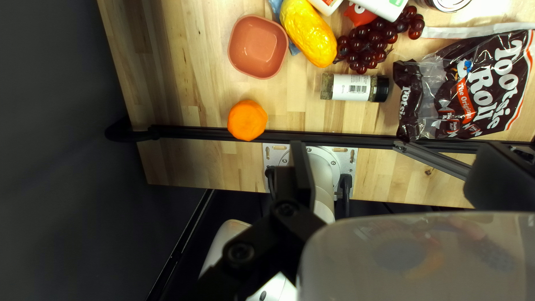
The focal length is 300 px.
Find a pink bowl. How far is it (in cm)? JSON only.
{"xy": [259, 38], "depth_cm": 49.0}
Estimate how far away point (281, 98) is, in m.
0.549
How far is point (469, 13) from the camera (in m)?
0.436
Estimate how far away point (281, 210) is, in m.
0.102
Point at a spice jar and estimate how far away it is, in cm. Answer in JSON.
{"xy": [344, 87], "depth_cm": 47.4}
